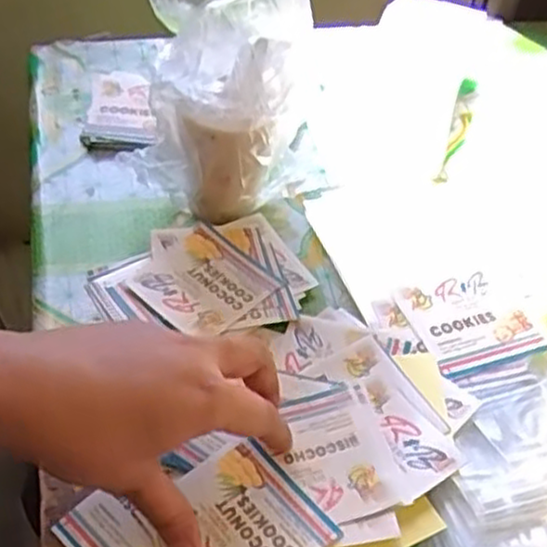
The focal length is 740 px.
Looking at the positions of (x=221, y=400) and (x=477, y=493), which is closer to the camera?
(x=221, y=400)

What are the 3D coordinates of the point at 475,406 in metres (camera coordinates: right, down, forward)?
(0.106, 0.070, 0.394)

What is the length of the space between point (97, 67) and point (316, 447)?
368 millimetres

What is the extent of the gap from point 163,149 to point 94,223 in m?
0.076

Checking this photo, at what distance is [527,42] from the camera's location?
26.31 inches

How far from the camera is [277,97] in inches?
15.98

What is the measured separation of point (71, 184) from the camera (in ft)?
1.638

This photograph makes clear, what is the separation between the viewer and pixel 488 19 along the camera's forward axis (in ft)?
2.208

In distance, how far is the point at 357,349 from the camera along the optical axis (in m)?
0.419

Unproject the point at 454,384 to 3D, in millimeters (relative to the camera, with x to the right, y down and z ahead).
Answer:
(97, 60, 404)

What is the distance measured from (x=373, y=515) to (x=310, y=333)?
0.115 m

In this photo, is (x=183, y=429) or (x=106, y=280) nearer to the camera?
(x=183, y=429)

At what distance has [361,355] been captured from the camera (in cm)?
41.7

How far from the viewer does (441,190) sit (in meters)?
0.530

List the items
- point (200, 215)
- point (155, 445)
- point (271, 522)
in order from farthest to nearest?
point (200, 215) → point (271, 522) → point (155, 445)

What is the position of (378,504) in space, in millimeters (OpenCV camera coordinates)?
(50, 111, 354)

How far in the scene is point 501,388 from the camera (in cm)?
40.4

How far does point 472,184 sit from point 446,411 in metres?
0.203

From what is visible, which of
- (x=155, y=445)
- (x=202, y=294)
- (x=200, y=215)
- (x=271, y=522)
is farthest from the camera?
(x=200, y=215)

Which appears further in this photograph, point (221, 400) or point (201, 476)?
point (201, 476)

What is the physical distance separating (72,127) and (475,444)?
1.143ft

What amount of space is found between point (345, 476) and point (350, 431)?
1.03 inches

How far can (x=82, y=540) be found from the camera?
0.334 meters
